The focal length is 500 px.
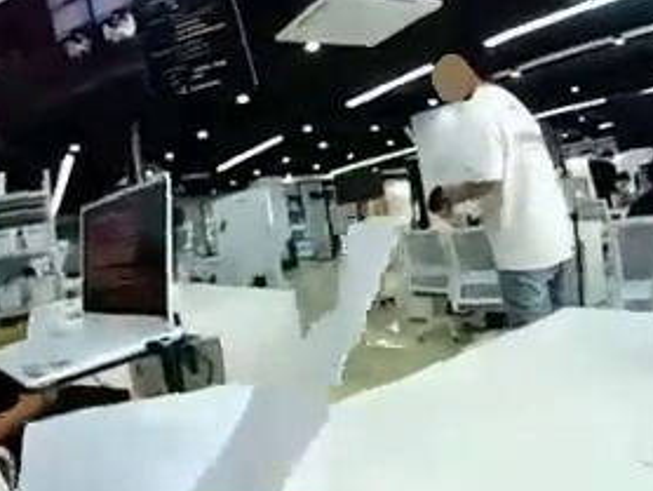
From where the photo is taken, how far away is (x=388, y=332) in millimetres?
4464

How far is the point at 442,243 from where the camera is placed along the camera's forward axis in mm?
3534

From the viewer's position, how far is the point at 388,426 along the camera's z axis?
612 millimetres

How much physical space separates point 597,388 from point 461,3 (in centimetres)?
390.2

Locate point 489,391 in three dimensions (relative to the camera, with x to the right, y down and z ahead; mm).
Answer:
(246, 209, 683)

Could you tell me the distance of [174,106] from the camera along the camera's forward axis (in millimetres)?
758

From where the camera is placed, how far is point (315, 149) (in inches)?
200.37

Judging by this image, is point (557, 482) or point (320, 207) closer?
point (557, 482)

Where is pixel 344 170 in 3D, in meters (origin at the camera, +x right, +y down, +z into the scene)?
(0.192, -0.782, 5.126)

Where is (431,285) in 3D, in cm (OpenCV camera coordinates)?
(81.0, 29.8, 375.6)

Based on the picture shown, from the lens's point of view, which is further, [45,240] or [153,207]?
[45,240]

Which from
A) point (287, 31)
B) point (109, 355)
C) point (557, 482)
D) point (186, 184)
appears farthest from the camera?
point (186, 184)

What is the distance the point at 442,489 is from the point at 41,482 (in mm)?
363

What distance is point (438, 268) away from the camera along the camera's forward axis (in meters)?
3.654

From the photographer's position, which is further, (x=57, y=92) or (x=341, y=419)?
(x=57, y=92)

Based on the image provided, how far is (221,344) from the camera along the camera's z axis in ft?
6.771

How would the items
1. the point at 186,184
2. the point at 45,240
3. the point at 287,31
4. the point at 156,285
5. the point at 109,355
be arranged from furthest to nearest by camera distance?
1. the point at 186,184
2. the point at 45,240
3. the point at 287,31
4. the point at 156,285
5. the point at 109,355

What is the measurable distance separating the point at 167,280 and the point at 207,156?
4467 millimetres

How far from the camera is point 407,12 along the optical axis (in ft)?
10.748

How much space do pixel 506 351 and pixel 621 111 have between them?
9.048 ft

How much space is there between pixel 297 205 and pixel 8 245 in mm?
2890

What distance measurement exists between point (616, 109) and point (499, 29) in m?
1.756

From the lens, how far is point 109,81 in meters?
0.749
